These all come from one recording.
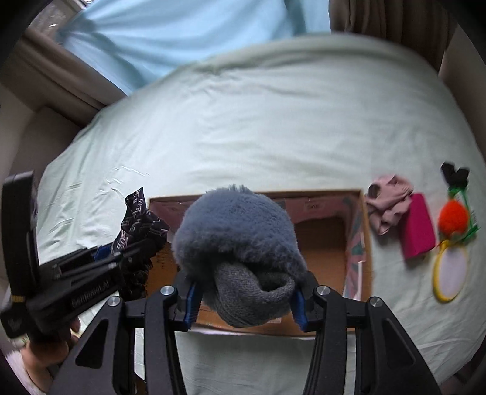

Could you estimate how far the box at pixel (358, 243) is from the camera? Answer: About 0.185 metres
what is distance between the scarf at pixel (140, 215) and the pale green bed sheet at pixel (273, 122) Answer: About 0.306 metres
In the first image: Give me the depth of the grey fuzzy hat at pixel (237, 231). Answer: About 0.081 metres
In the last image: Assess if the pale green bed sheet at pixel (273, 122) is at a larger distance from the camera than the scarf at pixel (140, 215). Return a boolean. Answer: True
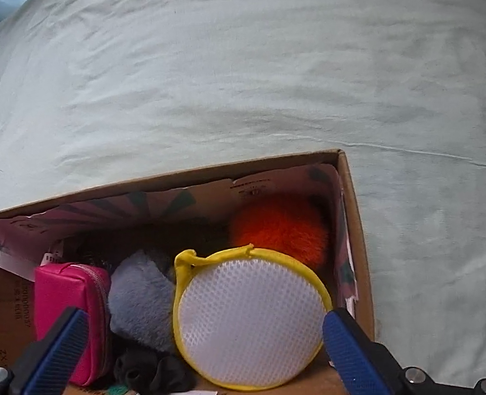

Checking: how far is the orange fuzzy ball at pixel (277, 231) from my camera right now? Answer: About 0.199 metres
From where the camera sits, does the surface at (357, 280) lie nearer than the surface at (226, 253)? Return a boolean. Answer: True
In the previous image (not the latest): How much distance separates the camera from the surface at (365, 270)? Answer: About 0.160 metres
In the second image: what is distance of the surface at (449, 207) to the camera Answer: About 0.223 metres
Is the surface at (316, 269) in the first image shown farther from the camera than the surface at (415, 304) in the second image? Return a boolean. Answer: True
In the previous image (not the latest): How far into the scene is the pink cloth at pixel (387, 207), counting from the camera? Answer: About 0.208 metres
